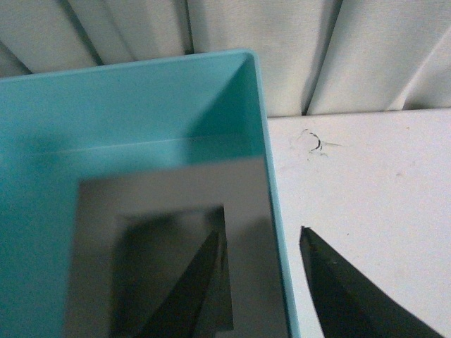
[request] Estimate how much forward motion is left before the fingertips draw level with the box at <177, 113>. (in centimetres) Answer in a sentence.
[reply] Along where the gripper points, the separation between its tips and the box at <177, 113> is 19.0 cm.
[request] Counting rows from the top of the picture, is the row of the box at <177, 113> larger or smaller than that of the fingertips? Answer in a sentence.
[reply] The row number is smaller for the box at <177, 113>.
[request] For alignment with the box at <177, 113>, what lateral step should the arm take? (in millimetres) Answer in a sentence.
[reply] Measured left/right from the fingertips, the box at <177, 113> sits 55 mm to the left.
